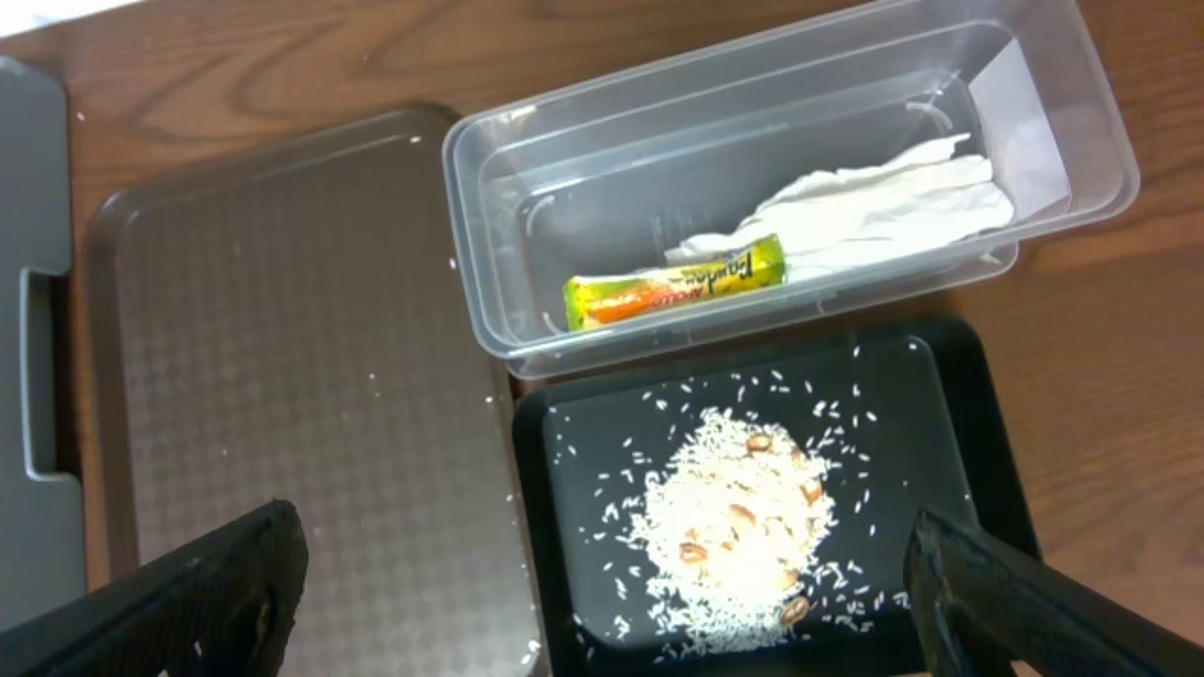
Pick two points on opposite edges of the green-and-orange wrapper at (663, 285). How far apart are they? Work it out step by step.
Physical size ≈ 13.3 cm
Edge pixels: (566, 306), (783, 260)
Size in the image = sqrt((783 - 566)^2 + (306 - 260)^2) = 222 px
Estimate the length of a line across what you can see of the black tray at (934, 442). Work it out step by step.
Physical size ≈ 28.3 cm
Edge pixels: (534, 561), (1016, 477)
Size in the image = sqrt((1016 - 534)^2 + (561 - 477)^2) = 489 px
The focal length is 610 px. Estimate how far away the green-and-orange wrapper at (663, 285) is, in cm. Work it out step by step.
Distance = focal length * physical size / size in the image = 610 * 13.3 / 222 = 36.5 cm
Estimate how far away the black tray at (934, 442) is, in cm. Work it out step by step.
Distance = focal length * physical size / size in the image = 610 * 28.3 / 489 = 35.3 cm
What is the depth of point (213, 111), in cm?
46.2
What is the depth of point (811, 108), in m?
0.385
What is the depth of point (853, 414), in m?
0.369
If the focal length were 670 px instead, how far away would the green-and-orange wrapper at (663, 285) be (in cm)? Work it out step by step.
Distance = focal length * physical size / size in the image = 670 * 13.3 / 222 = 40.1 cm
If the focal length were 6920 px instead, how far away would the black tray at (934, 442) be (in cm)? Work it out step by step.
Distance = focal length * physical size / size in the image = 6920 * 28.3 / 489 = 400.5 cm
